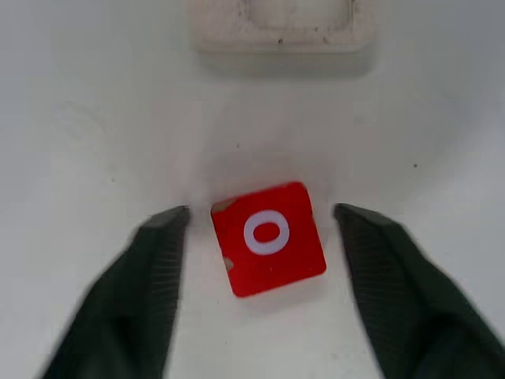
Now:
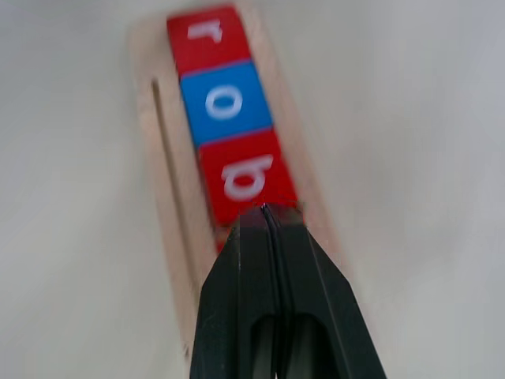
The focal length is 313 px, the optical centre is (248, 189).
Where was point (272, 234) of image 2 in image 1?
on the gripper
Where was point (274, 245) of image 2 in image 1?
on the gripper
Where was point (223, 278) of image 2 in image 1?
on the gripper
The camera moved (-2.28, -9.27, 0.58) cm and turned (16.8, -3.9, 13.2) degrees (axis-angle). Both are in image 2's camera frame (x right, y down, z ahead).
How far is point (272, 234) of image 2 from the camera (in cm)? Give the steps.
Match in image 1: it moves with the camera, so can't triangulate
Estimated depth ≈ 7.2 cm
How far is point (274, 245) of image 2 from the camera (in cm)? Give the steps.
Match in image 1: it moves with the camera, so can't triangulate
Estimated depth ≈ 6.9 cm
